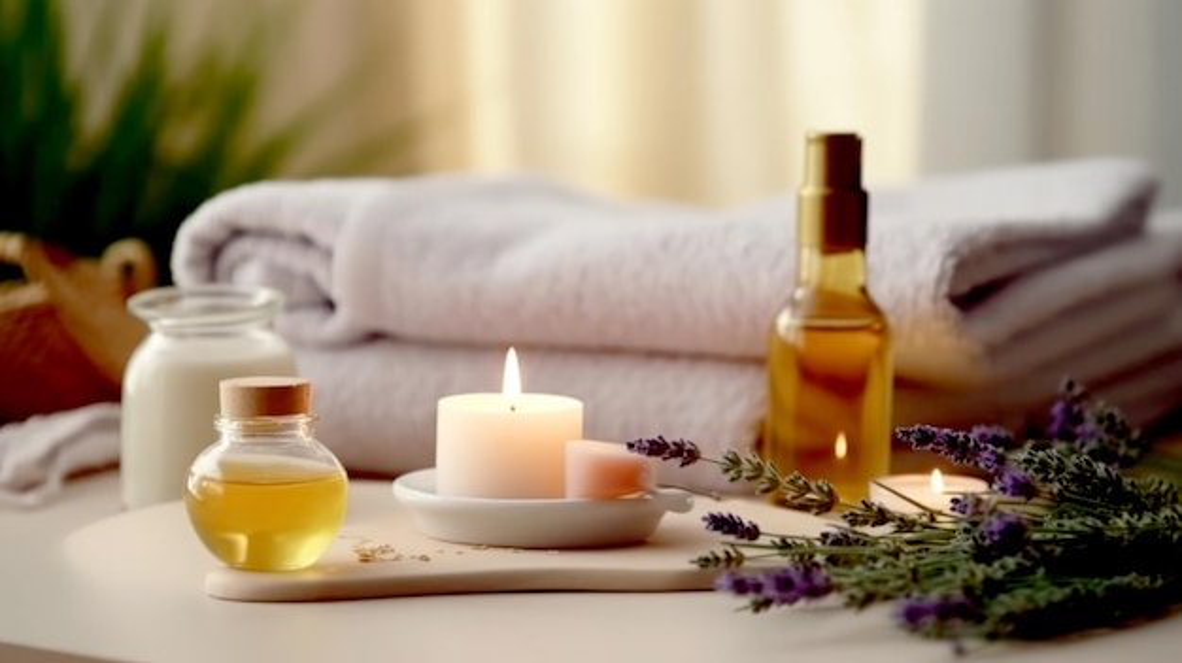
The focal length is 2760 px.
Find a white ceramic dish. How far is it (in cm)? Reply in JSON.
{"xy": [537, 518], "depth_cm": 103.4}
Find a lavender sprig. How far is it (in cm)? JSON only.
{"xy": [746, 473], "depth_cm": 97.6}
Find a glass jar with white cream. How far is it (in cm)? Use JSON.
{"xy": [189, 376], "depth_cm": 118.8}
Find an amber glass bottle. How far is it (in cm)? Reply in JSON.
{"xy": [831, 337], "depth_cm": 114.1}
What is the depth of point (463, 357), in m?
1.29
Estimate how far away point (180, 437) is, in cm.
119.1
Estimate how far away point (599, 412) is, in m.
1.24
